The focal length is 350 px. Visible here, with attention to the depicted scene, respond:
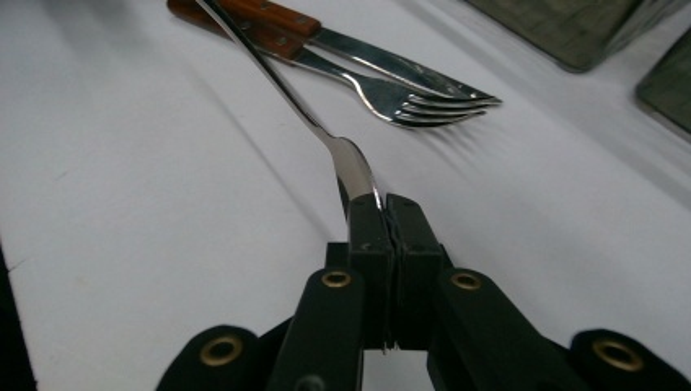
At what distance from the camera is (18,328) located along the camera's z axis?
139 mm

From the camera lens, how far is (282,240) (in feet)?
0.484

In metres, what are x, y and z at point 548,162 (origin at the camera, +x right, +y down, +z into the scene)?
(0.091, -0.015, 0.156)

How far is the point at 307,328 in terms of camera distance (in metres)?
0.058

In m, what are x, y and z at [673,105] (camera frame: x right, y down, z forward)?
(0.144, -0.040, 0.154)

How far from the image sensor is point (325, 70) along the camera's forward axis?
0.608 ft

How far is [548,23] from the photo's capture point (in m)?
0.175

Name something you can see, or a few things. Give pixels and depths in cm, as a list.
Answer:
- fork [391,93]: 17.7 cm

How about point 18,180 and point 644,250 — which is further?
point 18,180

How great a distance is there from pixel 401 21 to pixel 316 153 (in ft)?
0.338

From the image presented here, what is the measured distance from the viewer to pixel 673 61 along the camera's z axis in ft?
0.479

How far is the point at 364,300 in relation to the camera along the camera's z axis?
6.5 centimetres

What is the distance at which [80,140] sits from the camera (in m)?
0.181

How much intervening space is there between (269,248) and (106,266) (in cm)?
7.0

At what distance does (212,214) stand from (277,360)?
116 mm

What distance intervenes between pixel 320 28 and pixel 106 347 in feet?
0.600

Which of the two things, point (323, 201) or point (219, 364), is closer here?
point (219, 364)
